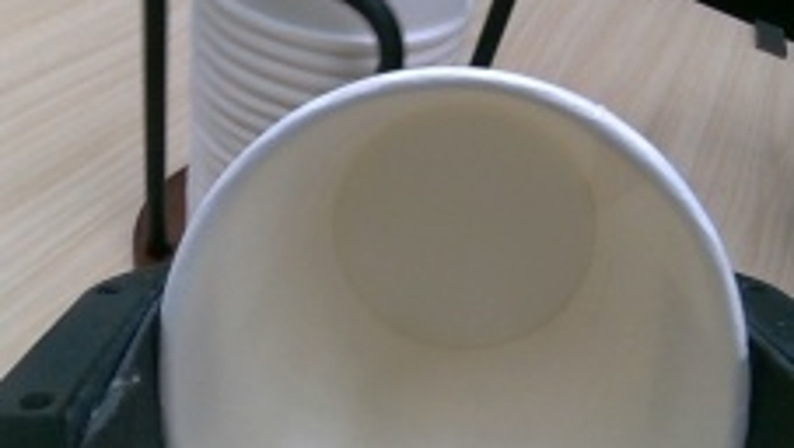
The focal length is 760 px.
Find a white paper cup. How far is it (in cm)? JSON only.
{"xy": [456, 337], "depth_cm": 12.3}
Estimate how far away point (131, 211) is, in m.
0.275
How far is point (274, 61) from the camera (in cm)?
17.6
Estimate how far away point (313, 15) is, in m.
0.167
